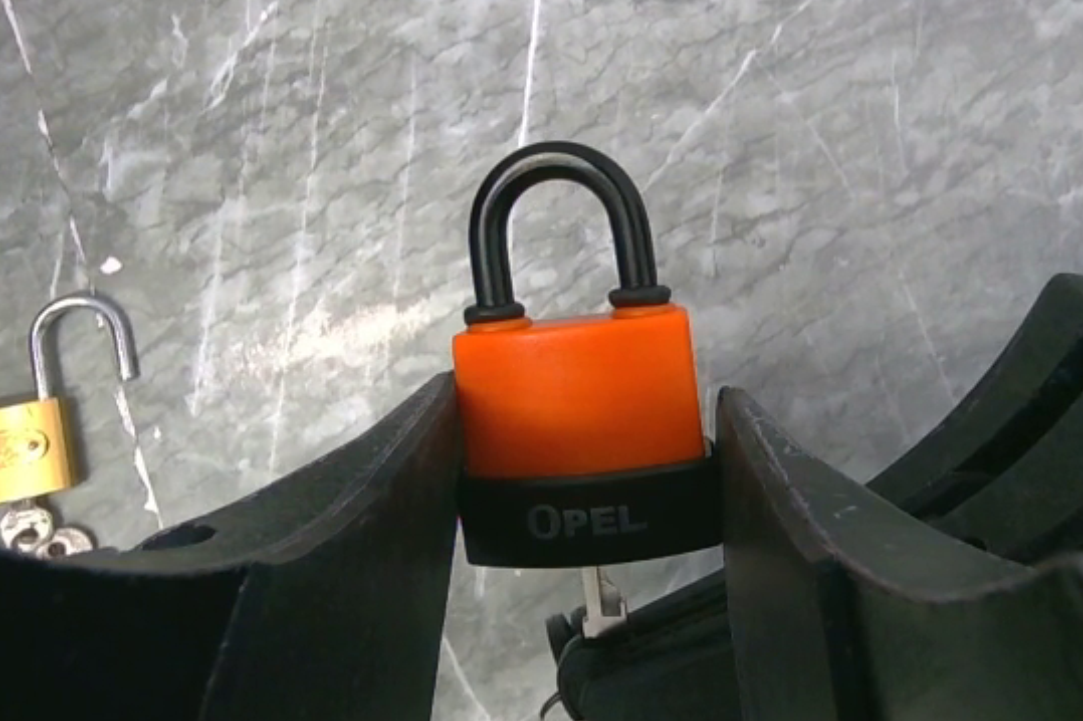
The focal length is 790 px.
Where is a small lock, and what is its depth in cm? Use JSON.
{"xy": [589, 468], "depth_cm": 13.3}
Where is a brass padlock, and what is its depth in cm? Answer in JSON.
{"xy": [33, 458], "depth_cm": 26.0}
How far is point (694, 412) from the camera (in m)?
0.136
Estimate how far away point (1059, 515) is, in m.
0.110
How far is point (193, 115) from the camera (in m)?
0.282
